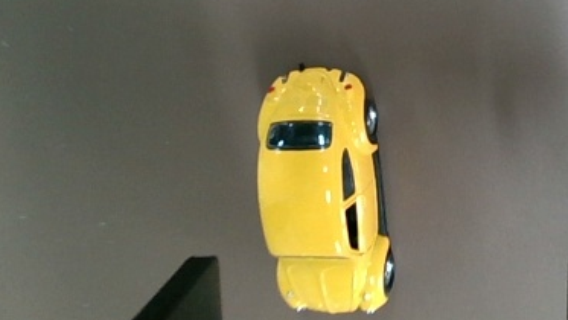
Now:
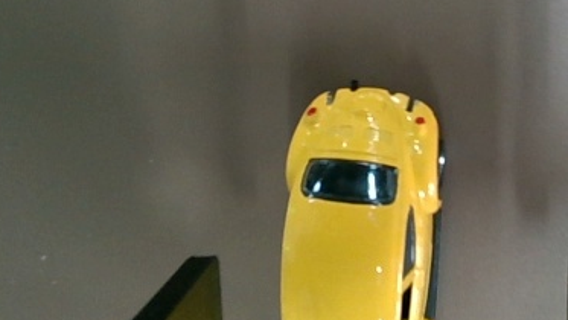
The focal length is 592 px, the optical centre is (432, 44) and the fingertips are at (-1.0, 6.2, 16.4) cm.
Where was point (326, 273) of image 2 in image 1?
[291, 202]
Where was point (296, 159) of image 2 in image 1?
[262, 124]
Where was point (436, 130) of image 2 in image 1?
[362, 92]
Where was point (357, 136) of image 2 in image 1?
[303, 103]
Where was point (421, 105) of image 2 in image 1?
[350, 76]
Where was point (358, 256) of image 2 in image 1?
[311, 187]
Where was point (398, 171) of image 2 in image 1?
[332, 125]
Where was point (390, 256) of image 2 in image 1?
[333, 185]
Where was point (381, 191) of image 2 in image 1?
[322, 140]
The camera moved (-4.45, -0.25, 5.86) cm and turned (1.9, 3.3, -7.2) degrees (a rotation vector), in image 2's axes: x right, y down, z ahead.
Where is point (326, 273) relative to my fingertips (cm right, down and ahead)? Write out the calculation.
Match in image 1: (291, 202)
Lens distortion: small
Corrected for the turn = (291, 202) rotated by (-1.9, -3.3, 7.2) degrees = (232, 204)
Shift in x = 232 - 326 = -94 px
Pixels from centre = 232 - 432 = -200 px
Depth = (focal length * move right - pixels from centre * move ahead) / shift = (592 * (-4.45) - (-200) * 5.86) / (-94) = (-2634.4 - (-1172)) / (-94) = -1462.4 / (-94) = 15.6 cm
Right of the camera = (x - centre x) * depth / focal length = (326 - 432) * 15.6 / 592 = -2.8 cm
Down from the camera = (y - centre y) * depth / focal length = (273 - 44) * 15.6 / 592 = 6.0 cm
From the fingertips = (right, down, depth) - fingertips = (-2.8, 6.0, 15.6) - (-1.0, 6.2, 16.4) = (-1.8, -0.2, -0.8) cm
Between the fingers? yes
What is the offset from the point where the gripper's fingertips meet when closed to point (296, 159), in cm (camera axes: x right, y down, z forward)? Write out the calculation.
Match in image 1: (262, 124)
Lens distortion: small
Corrected for the turn = (262, 124) rotated by (-1.9, -3.3, 7.2) degrees = (213, 121)
Shift in x = 213 - 296 = -83 px
Pixels from centre = 213 - 432 = -219 px
Depth = (focal length * move right - pixels from centre * move ahead) / shift = (592 * (-4.45) - (-219) * 5.86) / (-83) = (-2634.4 - (-1283.34)) / (-83) = -1351.06 / (-83) = 16.3 cm
Right of the camera = (x - centre x) * depth / focal length = (296 - 432) * 16.3 / 592 = -3.7 cm
Down from the camera = (y - centre y) * depth / focal length = (159 - 44) * 16.3 / 592 = 3.2 cm
From the fingertips = (right, down, depth) - fingertips = (-3.7, 3.2, 16.3) - (-1.0, 6.2, 16.4) = (-2.7, -3.0, -0.1) cm
Between the fingers? no
